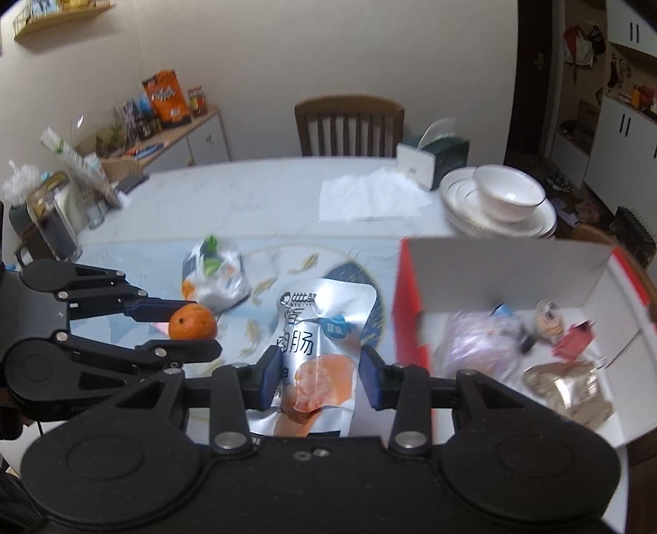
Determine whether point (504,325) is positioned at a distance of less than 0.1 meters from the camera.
No.
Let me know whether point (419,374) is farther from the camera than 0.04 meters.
Yes.
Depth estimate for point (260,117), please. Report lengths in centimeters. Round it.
120 centimeters.
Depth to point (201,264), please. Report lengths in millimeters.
352 millimeters.
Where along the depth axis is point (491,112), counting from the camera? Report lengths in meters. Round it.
1.01 meters.
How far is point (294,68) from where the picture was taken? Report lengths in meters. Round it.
1.03 meters.
